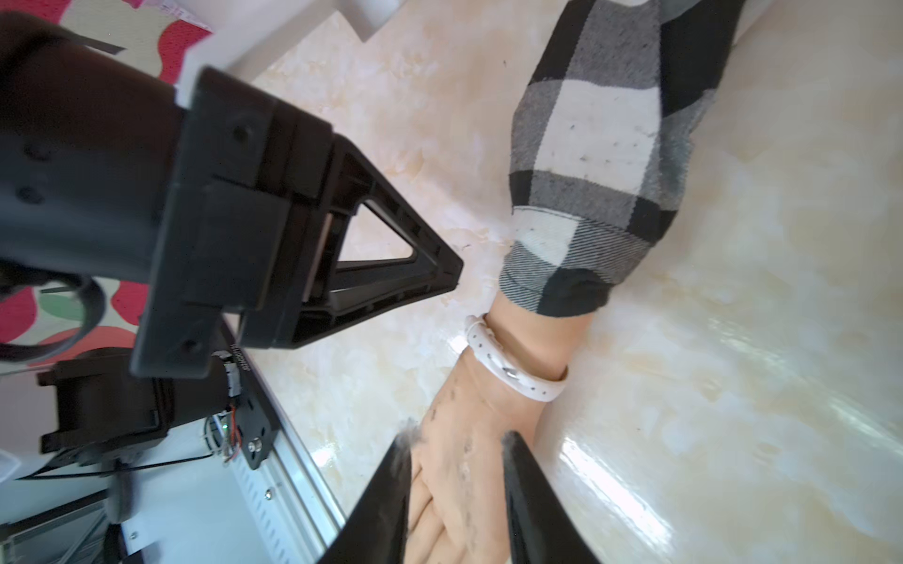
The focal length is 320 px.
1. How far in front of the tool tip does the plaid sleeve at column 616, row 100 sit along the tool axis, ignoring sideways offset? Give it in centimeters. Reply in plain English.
The plaid sleeve at column 616, row 100 lies ahead of the gripper tips, along the gripper axis, by 7.1 centimeters.
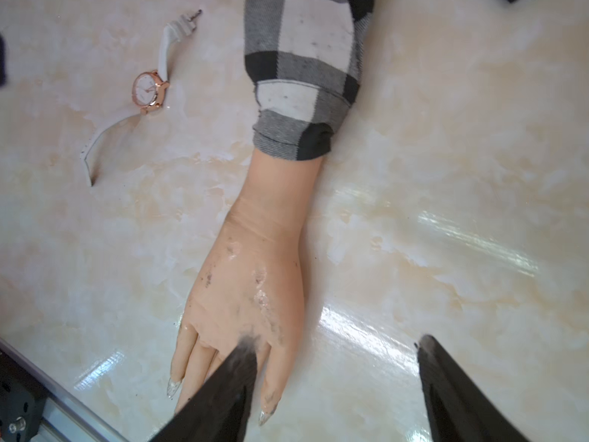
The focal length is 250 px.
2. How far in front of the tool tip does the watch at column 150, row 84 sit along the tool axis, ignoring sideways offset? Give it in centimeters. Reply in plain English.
The watch at column 150, row 84 lies ahead of the gripper tips, along the gripper axis, by 18.6 centimeters.
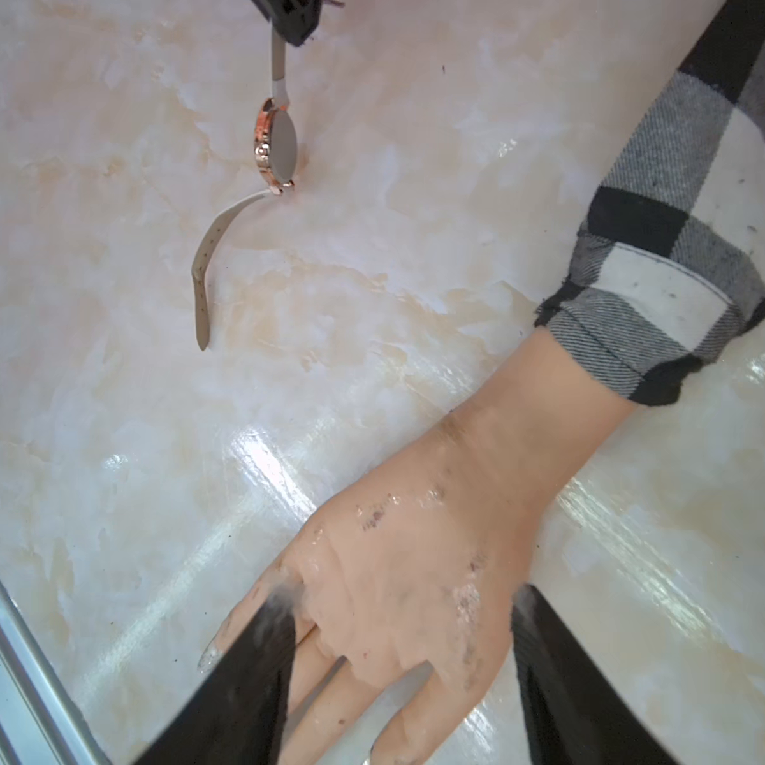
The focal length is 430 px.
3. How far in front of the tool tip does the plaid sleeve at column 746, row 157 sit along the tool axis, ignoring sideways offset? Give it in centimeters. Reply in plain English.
The plaid sleeve at column 746, row 157 lies ahead of the gripper tips, along the gripper axis, by 8.7 centimeters.
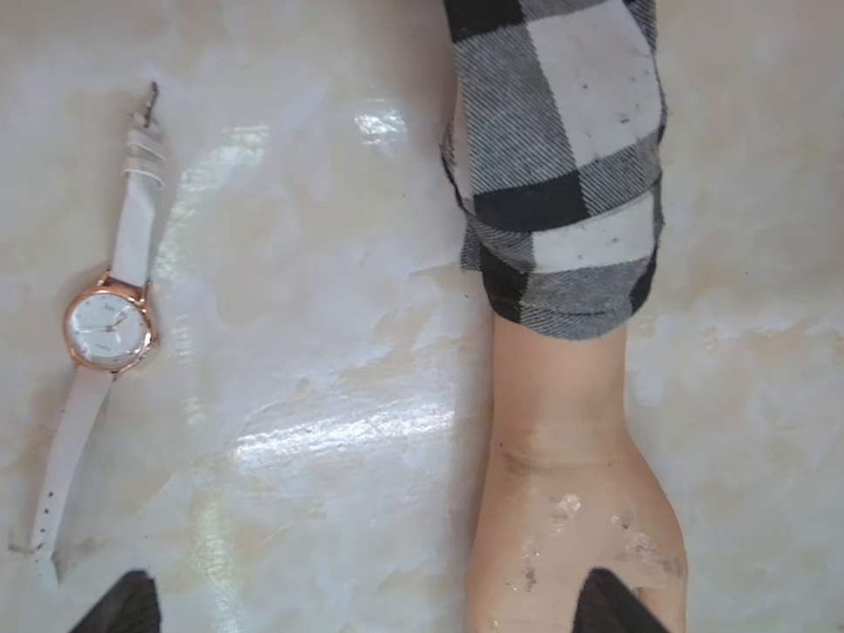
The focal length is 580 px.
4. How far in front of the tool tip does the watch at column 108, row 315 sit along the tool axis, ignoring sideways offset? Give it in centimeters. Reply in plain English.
The watch at column 108, row 315 lies ahead of the gripper tips, along the gripper axis, by 11.3 centimeters.
